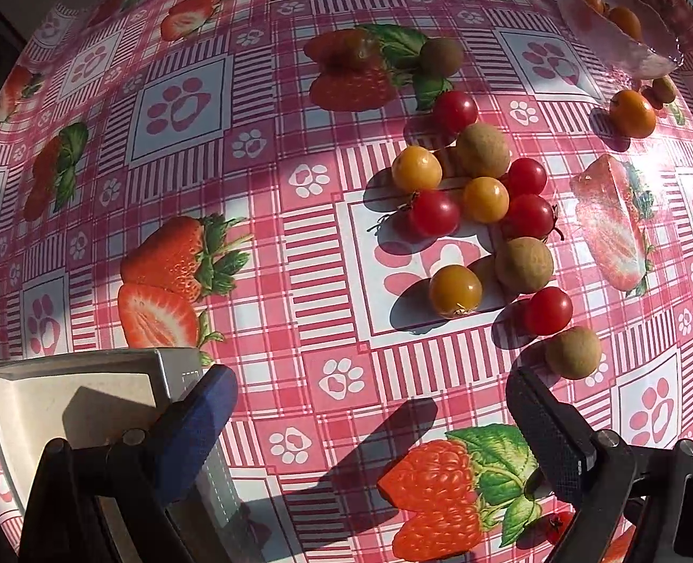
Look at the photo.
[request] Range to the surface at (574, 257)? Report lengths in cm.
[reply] 14.3
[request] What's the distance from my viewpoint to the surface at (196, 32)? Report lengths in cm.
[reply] 18.2
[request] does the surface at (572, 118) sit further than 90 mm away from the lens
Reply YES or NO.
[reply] YES
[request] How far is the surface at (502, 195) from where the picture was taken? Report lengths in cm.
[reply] 13.2
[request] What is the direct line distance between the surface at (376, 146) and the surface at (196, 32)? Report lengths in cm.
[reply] 18.5
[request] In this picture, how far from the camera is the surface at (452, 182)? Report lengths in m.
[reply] 0.153
